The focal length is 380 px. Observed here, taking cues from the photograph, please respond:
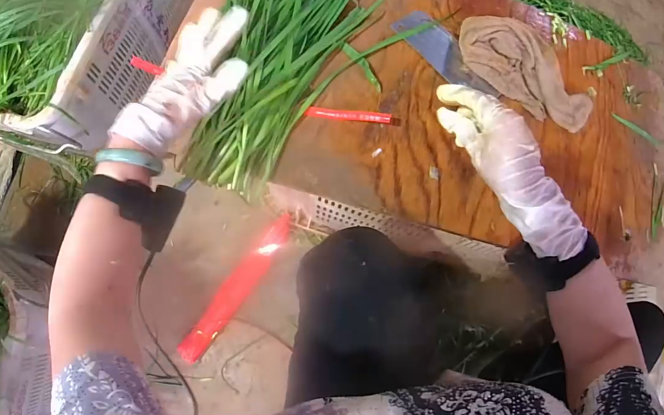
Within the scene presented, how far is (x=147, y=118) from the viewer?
1.028 ft

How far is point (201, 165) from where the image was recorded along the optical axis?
40.6 cm

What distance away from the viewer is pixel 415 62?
47.1 centimetres

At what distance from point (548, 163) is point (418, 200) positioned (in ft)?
0.696

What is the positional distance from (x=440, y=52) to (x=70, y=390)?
0.550 m

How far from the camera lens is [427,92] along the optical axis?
46.5 centimetres

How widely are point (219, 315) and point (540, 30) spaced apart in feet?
2.657

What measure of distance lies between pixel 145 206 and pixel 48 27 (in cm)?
55.1

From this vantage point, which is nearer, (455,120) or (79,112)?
(455,120)

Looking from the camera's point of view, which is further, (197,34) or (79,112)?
(79,112)

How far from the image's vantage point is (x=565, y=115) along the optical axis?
456mm

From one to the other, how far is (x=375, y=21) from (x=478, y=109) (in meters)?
0.230

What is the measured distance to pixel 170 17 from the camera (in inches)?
29.84

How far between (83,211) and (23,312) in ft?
1.032

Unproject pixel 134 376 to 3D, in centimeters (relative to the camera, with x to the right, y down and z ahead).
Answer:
(-13.5, 12.7, 22.5)

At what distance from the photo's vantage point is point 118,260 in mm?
278

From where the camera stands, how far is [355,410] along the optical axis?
259mm

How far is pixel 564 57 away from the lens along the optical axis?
1.605 feet

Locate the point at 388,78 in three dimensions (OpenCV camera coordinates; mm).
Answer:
(76, -163, 461)

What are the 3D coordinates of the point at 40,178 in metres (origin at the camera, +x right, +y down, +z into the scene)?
(-0.772, -0.058, 0.783)
